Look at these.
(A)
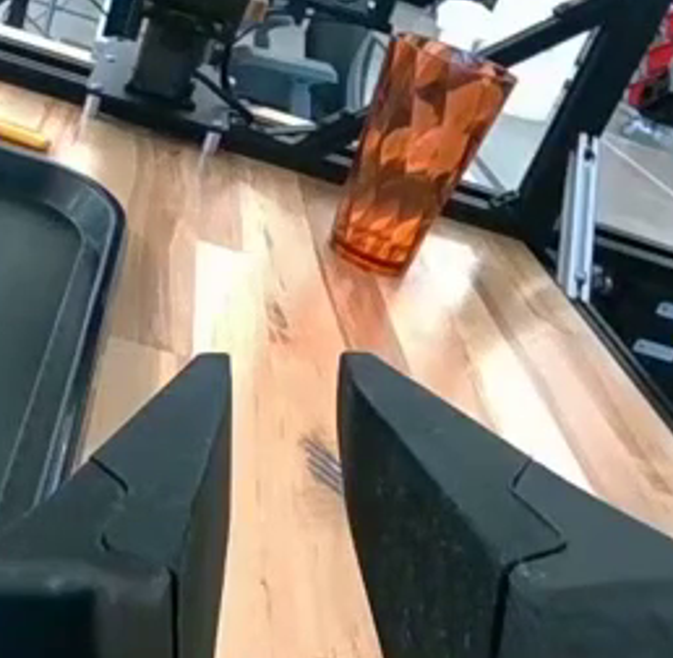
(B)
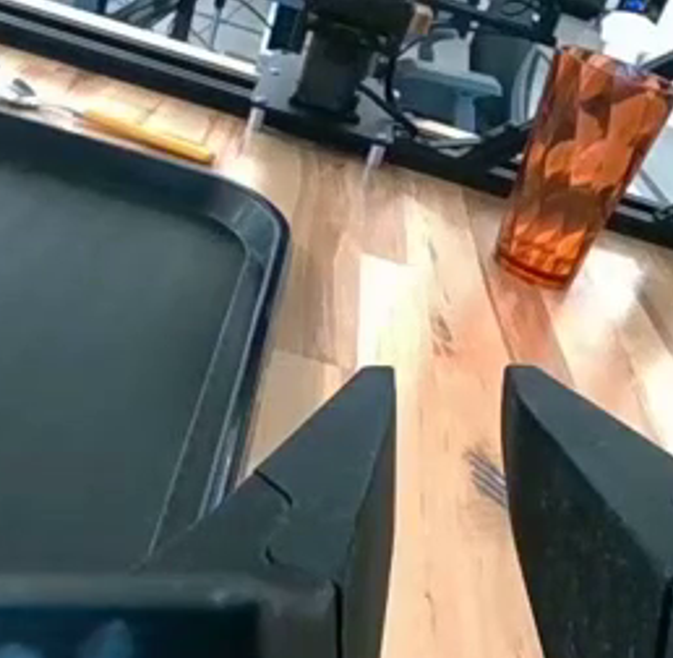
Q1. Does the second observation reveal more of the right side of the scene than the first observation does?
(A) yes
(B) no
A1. B

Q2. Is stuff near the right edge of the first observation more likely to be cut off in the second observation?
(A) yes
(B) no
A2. A

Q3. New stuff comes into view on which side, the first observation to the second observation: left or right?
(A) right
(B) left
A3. B

